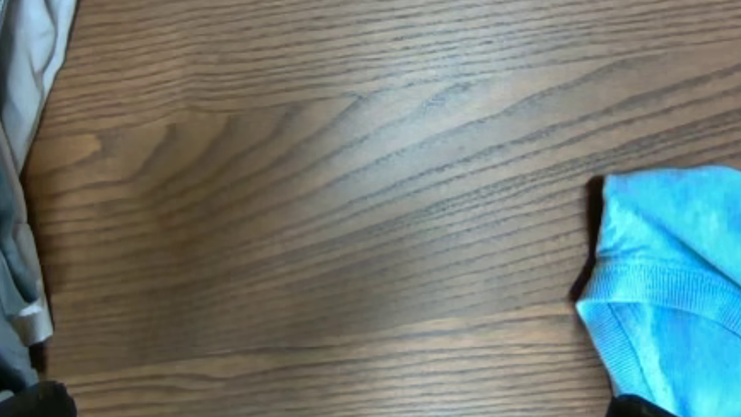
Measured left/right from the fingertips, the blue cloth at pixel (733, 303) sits 18.5 cm right.
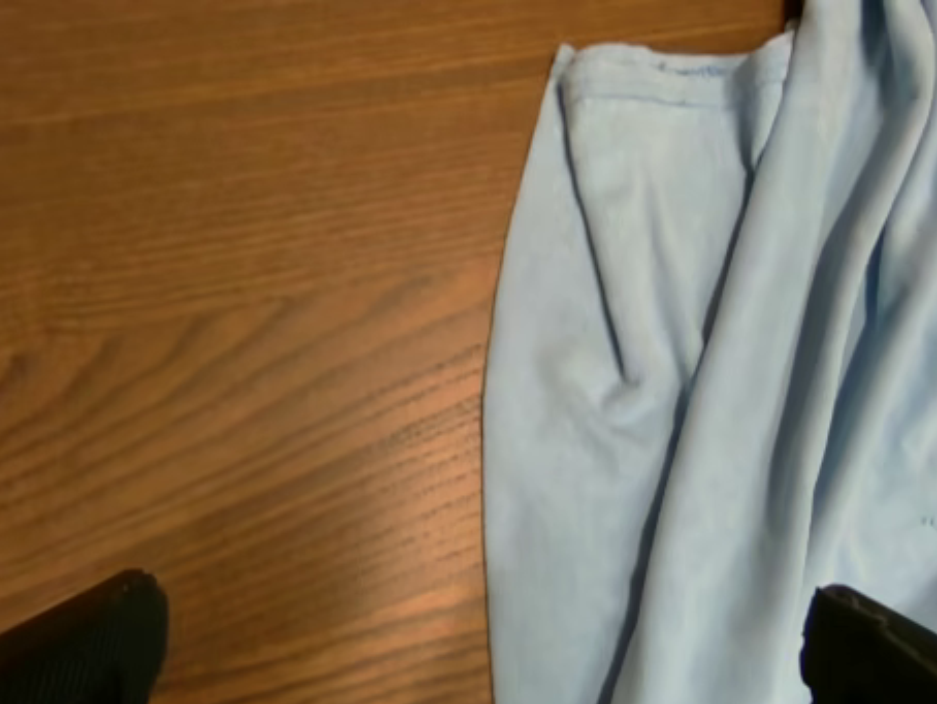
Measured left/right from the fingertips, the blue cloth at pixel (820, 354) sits 13.8 cm right.
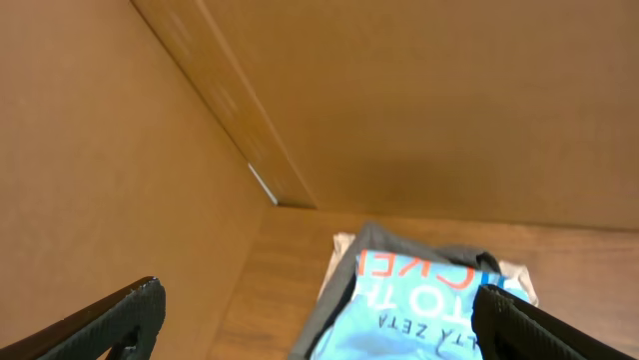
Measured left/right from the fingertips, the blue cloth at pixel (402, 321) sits 9.6 cm right.
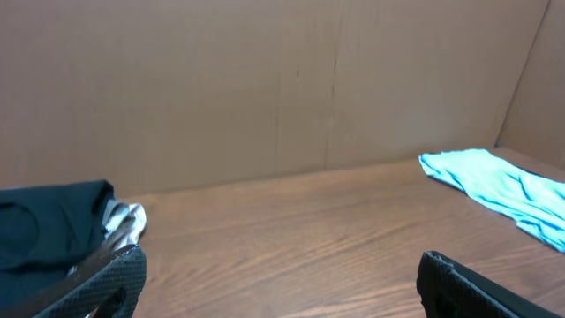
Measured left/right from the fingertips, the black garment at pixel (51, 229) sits 27.6 cm left.
